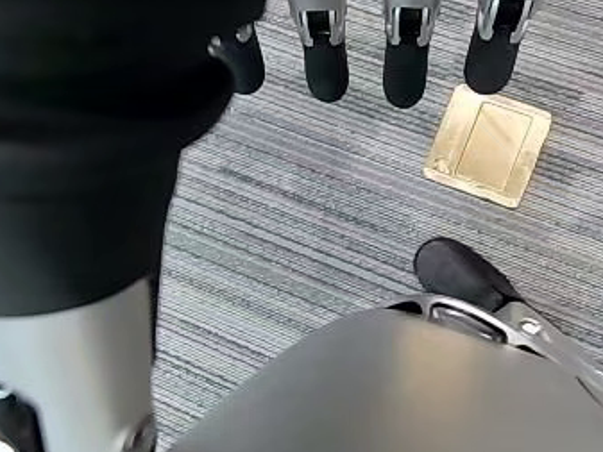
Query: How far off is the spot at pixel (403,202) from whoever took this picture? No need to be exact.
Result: 56 centimetres
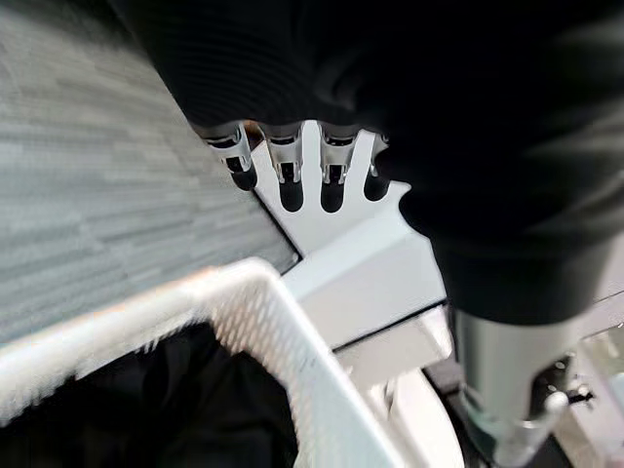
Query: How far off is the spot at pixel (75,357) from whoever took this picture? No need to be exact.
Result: 21 centimetres
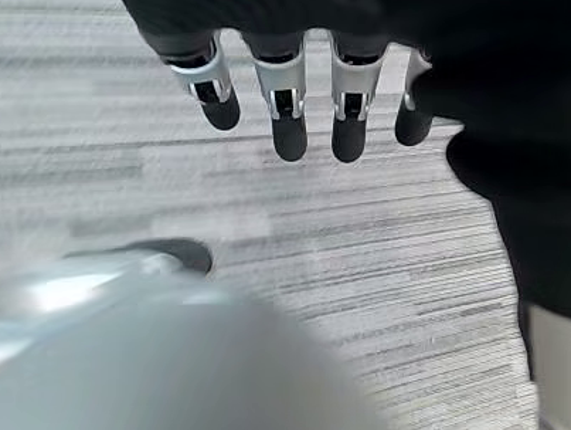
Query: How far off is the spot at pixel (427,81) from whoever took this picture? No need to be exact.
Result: 7 centimetres
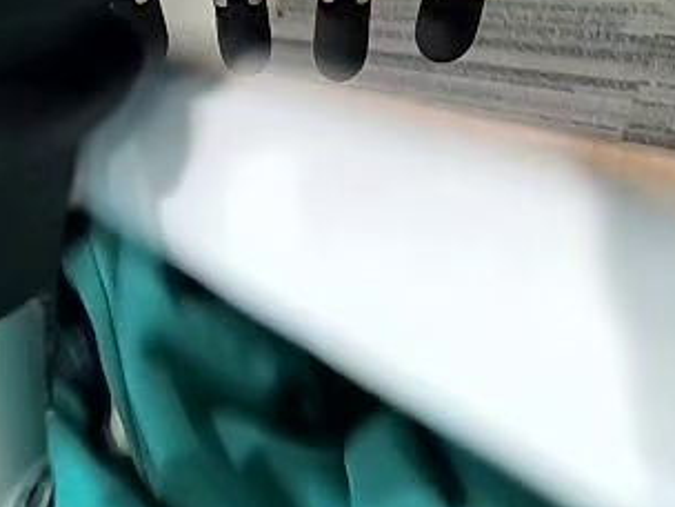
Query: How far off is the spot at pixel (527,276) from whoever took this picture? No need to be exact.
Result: 10 centimetres
